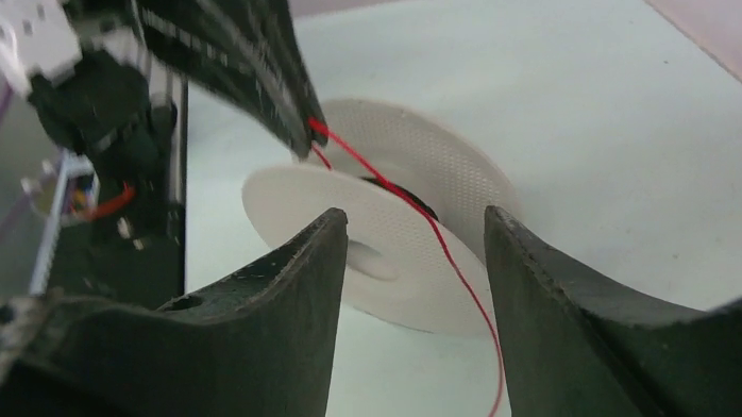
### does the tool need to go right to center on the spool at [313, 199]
No

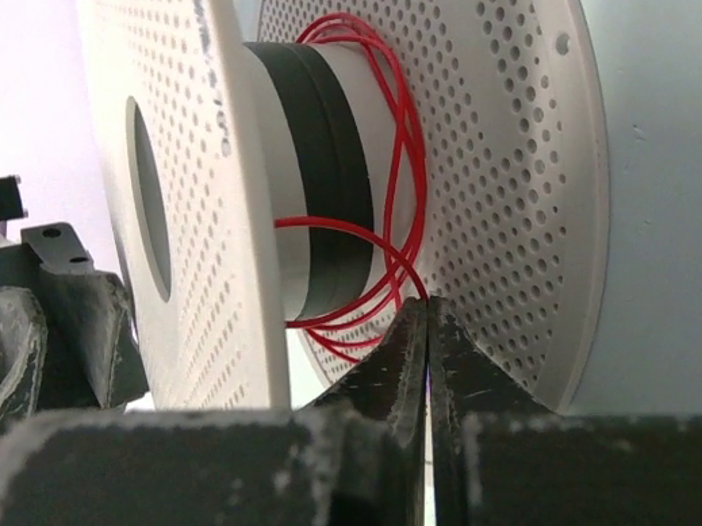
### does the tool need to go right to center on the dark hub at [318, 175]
No

